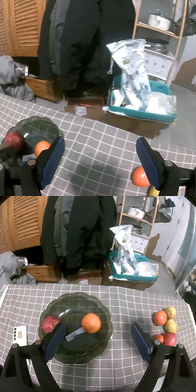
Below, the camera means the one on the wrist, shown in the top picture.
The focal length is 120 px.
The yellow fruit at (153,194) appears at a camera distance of 22.2 cm.
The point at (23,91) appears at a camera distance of 89.2 cm.
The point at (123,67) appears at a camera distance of 51.9 cm.
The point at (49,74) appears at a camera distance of 69.0 cm.
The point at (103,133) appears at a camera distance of 39.6 cm.
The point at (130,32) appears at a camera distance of 63.1 cm.
